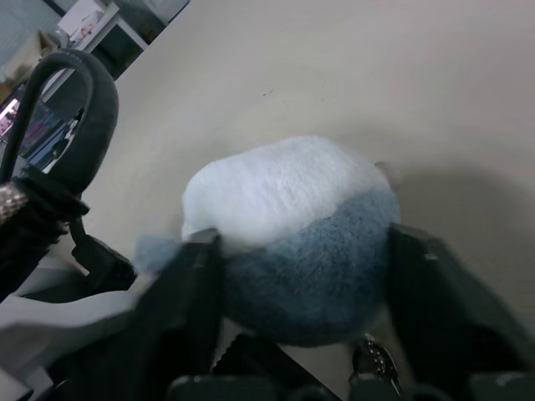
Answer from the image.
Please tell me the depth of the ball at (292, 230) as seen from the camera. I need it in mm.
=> I'd estimate 85 millimetres.
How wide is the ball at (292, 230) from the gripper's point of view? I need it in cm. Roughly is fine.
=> I'd say 6 centimetres.
